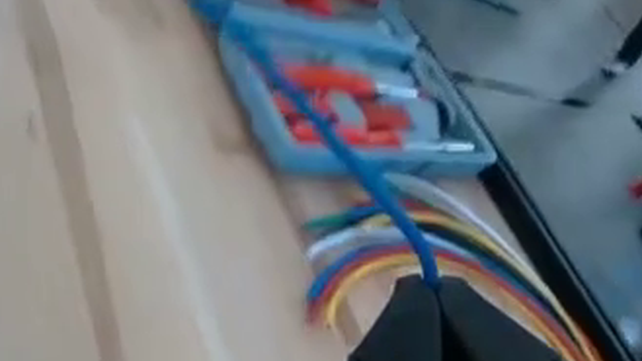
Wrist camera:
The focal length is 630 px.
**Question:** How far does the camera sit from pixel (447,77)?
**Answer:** 52.5cm

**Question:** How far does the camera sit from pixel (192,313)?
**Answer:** 28.2cm

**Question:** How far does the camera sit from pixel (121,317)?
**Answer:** 26.4cm

